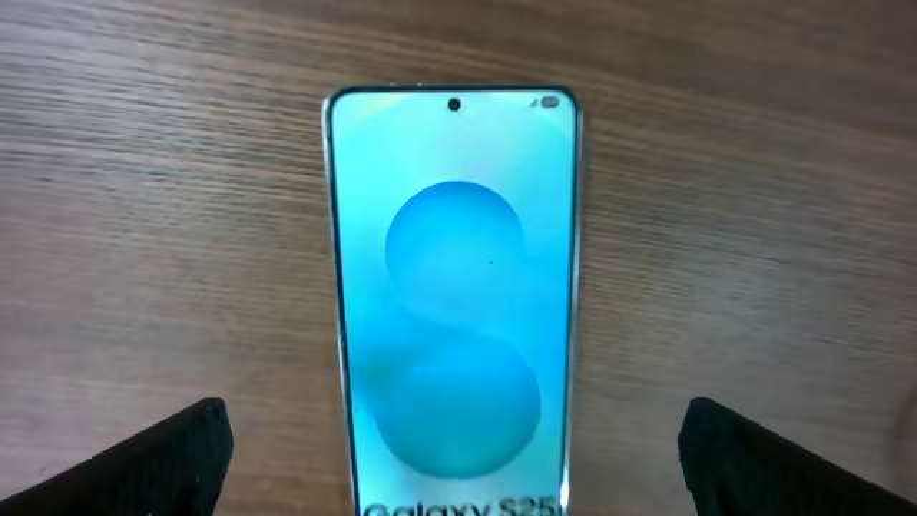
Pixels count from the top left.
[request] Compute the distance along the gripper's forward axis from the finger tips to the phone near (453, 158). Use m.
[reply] 0.06
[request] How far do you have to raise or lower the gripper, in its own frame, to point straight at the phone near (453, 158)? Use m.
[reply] up by 0.04
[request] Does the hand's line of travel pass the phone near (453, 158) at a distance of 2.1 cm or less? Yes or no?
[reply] no
